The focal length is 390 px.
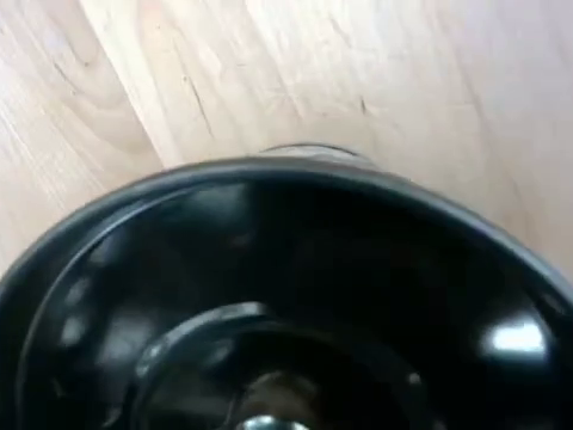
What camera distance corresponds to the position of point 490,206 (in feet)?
0.392

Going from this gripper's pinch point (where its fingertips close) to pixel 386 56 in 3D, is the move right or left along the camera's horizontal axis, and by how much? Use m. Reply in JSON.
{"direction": "right", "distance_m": 0.026}

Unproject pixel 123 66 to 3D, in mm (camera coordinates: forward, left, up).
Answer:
(122, 53, 49)

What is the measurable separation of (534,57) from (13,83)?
164 millimetres

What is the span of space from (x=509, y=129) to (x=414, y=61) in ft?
0.110

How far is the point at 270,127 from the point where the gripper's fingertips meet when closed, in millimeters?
49

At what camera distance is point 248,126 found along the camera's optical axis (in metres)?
0.122

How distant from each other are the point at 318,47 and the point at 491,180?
0.065 meters

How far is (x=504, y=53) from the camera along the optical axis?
0.365 feet

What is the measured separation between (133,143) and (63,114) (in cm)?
2.7

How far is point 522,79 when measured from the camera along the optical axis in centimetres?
11.2

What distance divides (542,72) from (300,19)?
0.069 metres

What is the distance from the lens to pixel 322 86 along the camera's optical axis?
118mm

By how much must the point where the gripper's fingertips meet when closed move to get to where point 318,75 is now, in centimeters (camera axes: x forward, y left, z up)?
(0.8, -0.7, 6.1)

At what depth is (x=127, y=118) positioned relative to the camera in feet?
0.412

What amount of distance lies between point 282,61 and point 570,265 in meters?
0.106

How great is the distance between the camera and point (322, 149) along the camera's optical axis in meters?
0.122

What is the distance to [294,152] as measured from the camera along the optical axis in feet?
0.398

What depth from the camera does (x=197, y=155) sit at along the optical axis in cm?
12.6

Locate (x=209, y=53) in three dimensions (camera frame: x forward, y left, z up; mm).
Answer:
(119, 24, 51)

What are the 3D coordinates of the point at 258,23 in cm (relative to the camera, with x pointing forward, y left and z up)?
(11.6, 0.9, 5.8)
